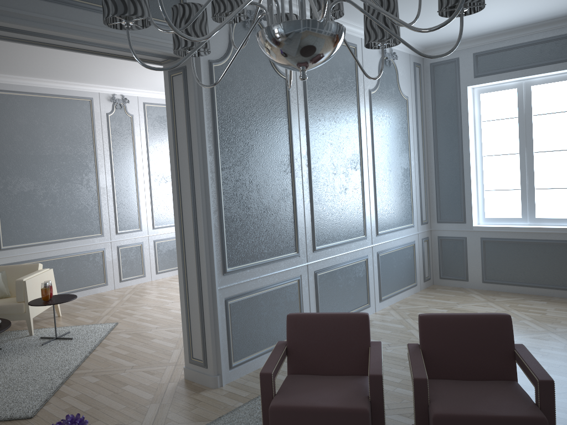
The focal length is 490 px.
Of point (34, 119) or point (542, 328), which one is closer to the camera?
point (542, 328)

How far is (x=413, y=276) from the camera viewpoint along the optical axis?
545cm

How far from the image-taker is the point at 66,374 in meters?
3.66

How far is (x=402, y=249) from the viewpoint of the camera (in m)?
5.27

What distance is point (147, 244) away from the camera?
23.2 ft

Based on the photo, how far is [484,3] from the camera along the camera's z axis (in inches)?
50.2

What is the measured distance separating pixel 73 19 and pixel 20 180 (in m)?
3.86

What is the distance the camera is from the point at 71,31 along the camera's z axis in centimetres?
256

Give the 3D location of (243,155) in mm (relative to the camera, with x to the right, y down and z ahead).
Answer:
(-281, -342, 3486)

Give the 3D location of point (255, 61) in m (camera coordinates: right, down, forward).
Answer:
(-0.20, -1.04, 3.58)

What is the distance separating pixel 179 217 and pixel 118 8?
2.26m

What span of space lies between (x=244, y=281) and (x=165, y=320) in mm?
1896

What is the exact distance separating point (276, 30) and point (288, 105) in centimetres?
268

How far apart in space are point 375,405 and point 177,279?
527 cm

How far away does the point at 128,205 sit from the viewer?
6.86 m

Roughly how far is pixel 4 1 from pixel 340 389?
2.43m

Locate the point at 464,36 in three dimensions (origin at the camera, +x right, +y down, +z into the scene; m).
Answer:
(1.90, -1.76, 5.16)

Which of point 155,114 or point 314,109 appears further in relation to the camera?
point 155,114

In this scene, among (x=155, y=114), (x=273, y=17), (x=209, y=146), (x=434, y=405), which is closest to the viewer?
(x=273, y=17)

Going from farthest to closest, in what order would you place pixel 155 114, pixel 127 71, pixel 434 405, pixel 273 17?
pixel 155 114 → pixel 127 71 → pixel 434 405 → pixel 273 17

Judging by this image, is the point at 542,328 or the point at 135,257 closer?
the point at 542,328

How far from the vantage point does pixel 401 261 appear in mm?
5245

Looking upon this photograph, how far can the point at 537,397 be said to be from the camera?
2.08m
